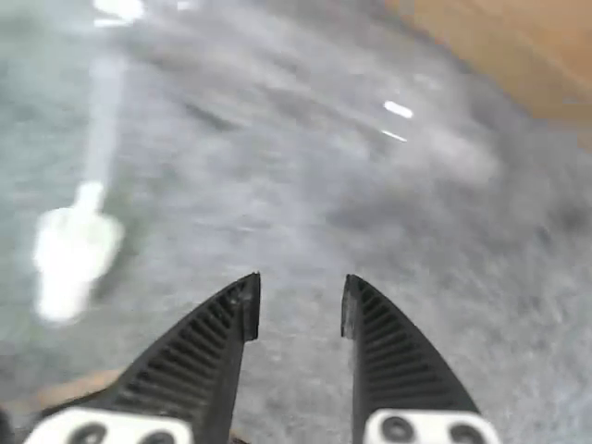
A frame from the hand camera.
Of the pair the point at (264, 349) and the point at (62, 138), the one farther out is the point at (264, 349).
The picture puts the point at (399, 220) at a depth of 16.7 centimeters.
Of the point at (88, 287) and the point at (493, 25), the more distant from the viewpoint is the point at (88, 287).
